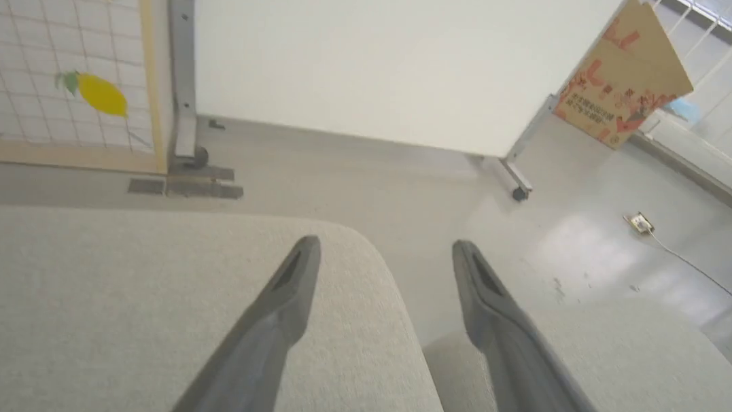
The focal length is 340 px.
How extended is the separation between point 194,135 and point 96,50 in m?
0.283

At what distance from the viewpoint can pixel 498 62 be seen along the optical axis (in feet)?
3.571

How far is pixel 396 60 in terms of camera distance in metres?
0.992

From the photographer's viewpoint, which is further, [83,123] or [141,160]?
[141,160]

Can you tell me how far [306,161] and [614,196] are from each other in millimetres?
1424

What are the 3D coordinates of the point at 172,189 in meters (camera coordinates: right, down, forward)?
(-0.454, -0.039, 0.796)

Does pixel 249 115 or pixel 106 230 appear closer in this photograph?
pixel 106 230

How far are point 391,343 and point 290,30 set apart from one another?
0.817 metres

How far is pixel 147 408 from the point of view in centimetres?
22.2

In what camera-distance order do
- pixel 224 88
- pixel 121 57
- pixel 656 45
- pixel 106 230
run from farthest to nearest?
pixel 656 45
pixel 224 88
pixel 121 57
pixel 106 230

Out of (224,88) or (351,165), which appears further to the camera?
(351,165)

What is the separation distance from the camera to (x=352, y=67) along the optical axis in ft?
3.194

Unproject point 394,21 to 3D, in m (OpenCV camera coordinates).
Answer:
(0.078, -0.495, 0.908)

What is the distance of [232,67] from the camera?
888mm

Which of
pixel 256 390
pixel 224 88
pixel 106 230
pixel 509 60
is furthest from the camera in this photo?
pixel 509 60

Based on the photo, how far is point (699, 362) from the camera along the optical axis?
0.444m

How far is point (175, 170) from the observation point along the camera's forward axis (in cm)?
83.6

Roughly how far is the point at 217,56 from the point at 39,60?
0.356m

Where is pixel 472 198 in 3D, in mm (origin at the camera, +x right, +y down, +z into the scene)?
(384, -27, 1192)

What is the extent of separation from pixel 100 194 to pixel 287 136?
53.3 cm

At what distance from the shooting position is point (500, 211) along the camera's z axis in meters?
1.191

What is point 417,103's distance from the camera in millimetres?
1126

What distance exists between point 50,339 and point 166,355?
78mm
